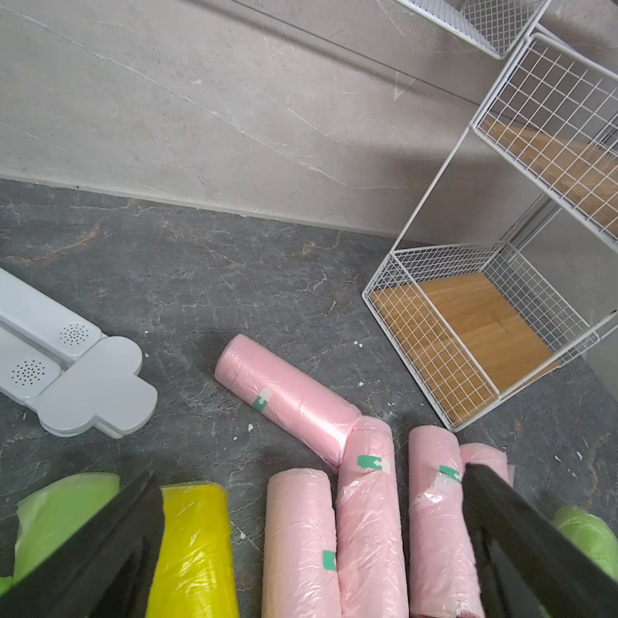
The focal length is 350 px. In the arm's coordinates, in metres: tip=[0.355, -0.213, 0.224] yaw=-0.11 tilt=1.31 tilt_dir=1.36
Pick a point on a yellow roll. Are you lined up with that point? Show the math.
Yellow roll: pixel (193, 590)
Where the gripper would land if lowered vertically: (213, 594)
Error right in the picture ≈ -0.012 m
Error up in the picture ≈ 0.001 m
Picture right, in the arm's axes = (cos(yaw), sin(yaw)) = (cos(-0.11), sin(-0.11)) = (0.994, -0.110)
Picture up, in the arm's axes = (-sin(yaw), cos(yaw)) = (0.110, 0.994)
Move = error right * picture right + error up * picture up = -0.012 * (0.994, -0.110) + 0.001 * (0.110, 0.994) = (-0.012, 0.002) m
Target = tip + move = (0.355, -0.213) + (-0.012, 0.002) = (0.343, -0.211) m
Distance to move = sqrt((-0.012)^2 + 0.002^2) = 0.012 m
Lined up (within 0.02 m)? 0.012 < 0.02, so yes
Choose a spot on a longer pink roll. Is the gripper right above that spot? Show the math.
Longer pink roll: pixel (282, 393)
Where the gripper would land if lowered vertically: (213, 594)
Error right in the picture ≈ 0.031 m
Error up in the picture ≈ 0.129 m
Picture right, in the arm's axes = (cos(yaw), sin(yaw)) = (cos(-0.11), sin(-0.11)) = (0.994, -0.110)
Picture up, in the arm's axes = (-sin(yaw), cos(yaw)) = (0.110, 0.994)
Move = error right * picture right + error up * picture up = 0.031 * (0.994, -0.110) + 0.129 * (0.110, 0.994) = (0.045, 0.125) m
Target = tip + move = (0.355, -0.213) + (0.045, 0.125) = (0.400, -0.088) m
Distance to move = sqrt(0.045^2 + 0.125^2) = 0.133 m
Lined up (within 0.02 m)? 0.133 >= 0.02, so no
